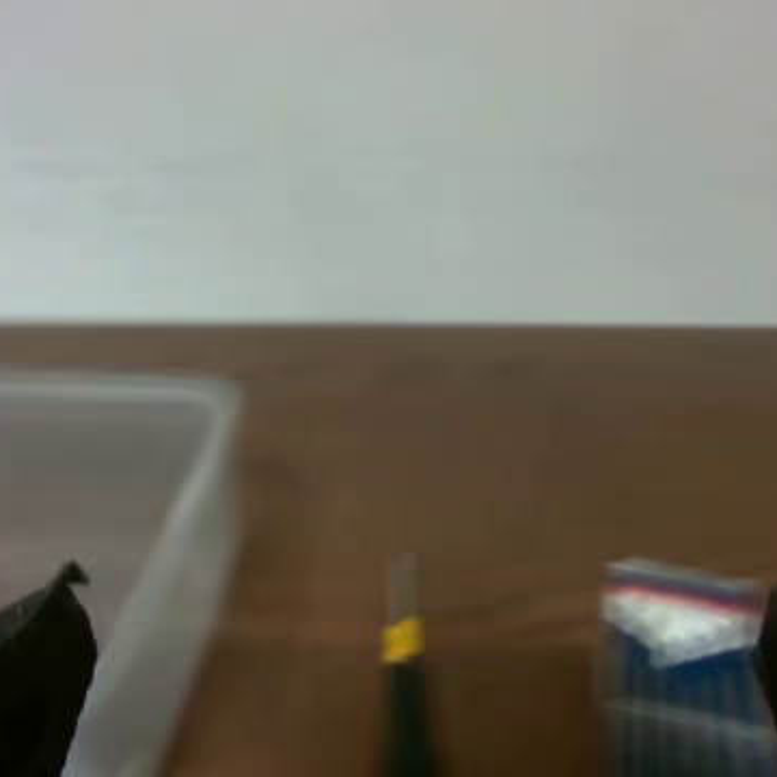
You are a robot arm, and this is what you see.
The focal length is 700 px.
| the black-handled screwdriver fingertip range (inches) | 9.6 |
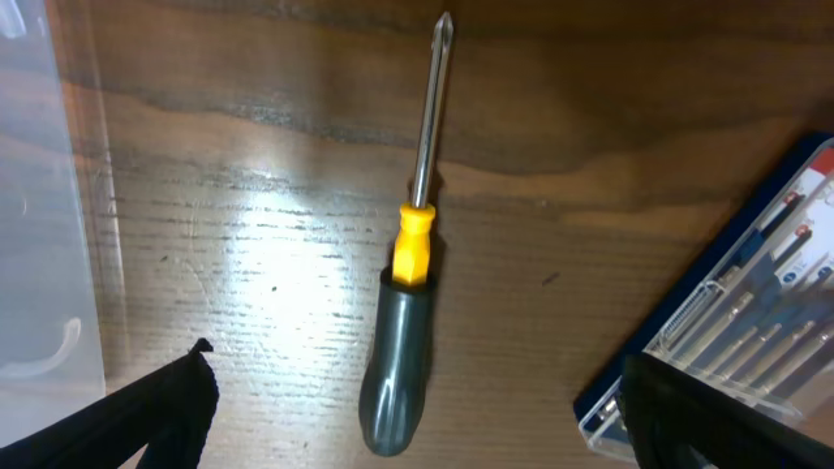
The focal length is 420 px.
| the black-handled screwdriver fingertip range (inches) | 2.1 |
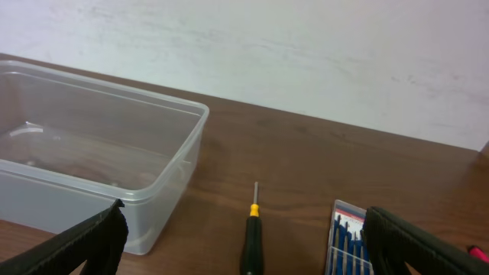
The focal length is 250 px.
| the black-handled screwdriver fingertip range (inches) | 7.5 |
